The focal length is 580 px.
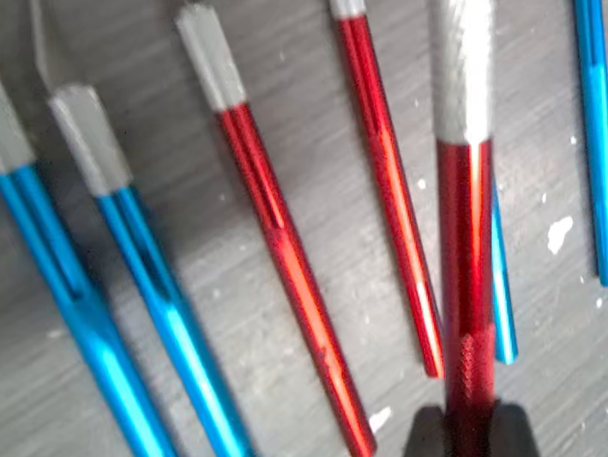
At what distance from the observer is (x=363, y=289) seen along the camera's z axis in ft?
0.51

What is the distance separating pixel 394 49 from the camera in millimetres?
138

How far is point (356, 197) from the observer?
14.7 centimetres

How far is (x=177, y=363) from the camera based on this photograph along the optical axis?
0.14 meters

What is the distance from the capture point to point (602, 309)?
176mm

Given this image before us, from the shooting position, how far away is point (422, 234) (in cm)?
15.4

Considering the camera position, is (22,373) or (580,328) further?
(580,328)

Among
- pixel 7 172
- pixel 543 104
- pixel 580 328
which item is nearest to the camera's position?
pixel 7 172

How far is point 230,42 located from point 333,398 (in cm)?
8.5

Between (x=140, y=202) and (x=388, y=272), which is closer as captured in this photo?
(x=140, y=202)

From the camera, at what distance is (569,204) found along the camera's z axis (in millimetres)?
162

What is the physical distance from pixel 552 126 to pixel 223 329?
0.10m

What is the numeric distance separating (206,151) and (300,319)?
0.04 metres

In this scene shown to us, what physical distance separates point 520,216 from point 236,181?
0.08m

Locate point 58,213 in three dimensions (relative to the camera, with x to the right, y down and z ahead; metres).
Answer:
(-0.046, -0.004, 0.131)

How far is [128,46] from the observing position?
128mm

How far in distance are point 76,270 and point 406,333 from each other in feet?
0.26

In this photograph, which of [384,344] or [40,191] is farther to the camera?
[384,344]

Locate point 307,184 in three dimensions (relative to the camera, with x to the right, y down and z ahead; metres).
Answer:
(0.002, -0.011, 0.144)

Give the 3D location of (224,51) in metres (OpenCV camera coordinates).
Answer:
(-0.016, -0.035, 0.126)

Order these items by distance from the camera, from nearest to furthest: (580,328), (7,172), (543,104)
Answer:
(7,172), (543,104), (580,328)

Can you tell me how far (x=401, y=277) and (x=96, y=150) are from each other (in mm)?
77

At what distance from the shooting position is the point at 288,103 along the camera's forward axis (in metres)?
0.14
